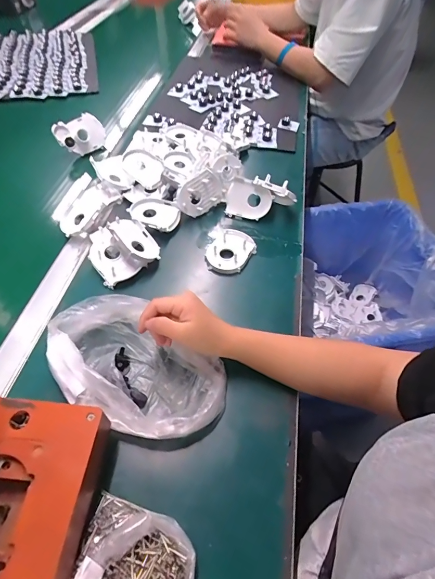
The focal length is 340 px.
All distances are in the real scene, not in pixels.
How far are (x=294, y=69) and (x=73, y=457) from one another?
3.423 feet

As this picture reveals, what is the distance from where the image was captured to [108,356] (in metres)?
0.430

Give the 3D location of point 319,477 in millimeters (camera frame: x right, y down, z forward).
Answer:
(173, 319, 577)

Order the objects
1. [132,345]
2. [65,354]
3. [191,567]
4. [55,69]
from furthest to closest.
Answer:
1. [55,69]
2. [132,345]
3. [65,354]
4. [191,567]

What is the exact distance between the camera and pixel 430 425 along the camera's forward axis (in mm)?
271

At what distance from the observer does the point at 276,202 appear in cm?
64.9

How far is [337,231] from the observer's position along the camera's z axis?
913 millimetres

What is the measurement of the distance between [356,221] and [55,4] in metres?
1.729

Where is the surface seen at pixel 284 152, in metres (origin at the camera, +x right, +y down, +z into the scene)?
(0.150, -0.306, 0.755)

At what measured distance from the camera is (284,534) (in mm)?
337

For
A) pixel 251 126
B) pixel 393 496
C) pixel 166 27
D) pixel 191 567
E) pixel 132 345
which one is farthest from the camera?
pixel 166 27

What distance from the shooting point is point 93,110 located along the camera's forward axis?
168.7cm

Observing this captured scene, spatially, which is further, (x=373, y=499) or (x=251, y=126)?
(x=251, y=126)

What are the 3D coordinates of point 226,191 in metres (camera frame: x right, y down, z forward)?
(0.016, -0.179, 0.619)

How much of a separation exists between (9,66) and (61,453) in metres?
1.031

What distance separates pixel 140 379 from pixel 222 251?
0.784 ft

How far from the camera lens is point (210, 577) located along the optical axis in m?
0.316

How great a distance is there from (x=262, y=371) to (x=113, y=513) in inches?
8.46

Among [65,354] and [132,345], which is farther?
[132,345]

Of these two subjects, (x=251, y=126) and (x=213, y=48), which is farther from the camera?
(x=213, y=48)

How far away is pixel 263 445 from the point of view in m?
0.394

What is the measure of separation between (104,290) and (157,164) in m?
0.274

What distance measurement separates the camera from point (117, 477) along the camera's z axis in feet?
1.195
